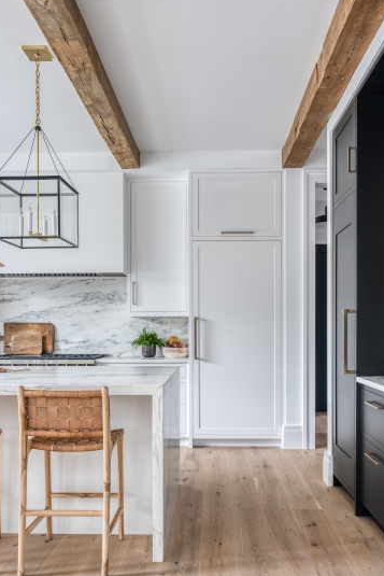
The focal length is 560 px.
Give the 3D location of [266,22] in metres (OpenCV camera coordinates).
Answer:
(0.39, -1.36, 3.03)

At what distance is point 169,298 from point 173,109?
170cm

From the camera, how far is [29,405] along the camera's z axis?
7.95 feet

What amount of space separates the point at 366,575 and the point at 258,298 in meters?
2.94

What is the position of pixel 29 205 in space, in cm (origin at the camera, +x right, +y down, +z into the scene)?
(-123, -61, 437)

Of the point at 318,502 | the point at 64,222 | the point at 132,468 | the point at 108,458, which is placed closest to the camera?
the point at 108,458

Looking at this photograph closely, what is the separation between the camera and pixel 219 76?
3.69 m

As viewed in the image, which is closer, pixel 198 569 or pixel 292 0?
pixel 198 569

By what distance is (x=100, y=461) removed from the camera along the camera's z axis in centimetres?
283

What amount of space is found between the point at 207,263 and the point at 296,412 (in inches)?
62.1

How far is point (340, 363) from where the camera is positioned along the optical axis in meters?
3.56

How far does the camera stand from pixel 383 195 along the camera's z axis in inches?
122

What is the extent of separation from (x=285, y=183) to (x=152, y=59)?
1.99 meters

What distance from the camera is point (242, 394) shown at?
4.96 meters

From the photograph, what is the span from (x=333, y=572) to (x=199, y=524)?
0.86 m

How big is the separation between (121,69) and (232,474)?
2860 millimetres

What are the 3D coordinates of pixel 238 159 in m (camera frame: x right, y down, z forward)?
(0.43, -1.14, 5.18)

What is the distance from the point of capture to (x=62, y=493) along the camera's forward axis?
275 centimetres

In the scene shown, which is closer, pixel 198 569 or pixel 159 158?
pixel 198 569

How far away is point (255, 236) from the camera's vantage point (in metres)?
5.07

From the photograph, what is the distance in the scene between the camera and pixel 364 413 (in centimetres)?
305

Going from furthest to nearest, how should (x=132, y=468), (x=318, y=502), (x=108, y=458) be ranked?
1. (x=318, y=502)
2. (x=132, y=468)
3. (x=108, y=458)

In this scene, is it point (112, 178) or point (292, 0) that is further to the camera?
point (112, 178)
